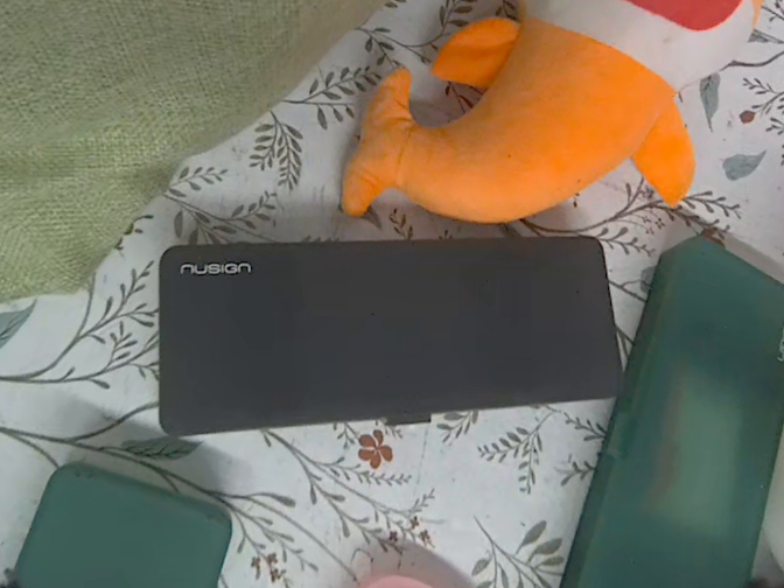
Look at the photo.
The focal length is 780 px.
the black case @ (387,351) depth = 315 millimetres
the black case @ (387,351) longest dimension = 189 millimetres
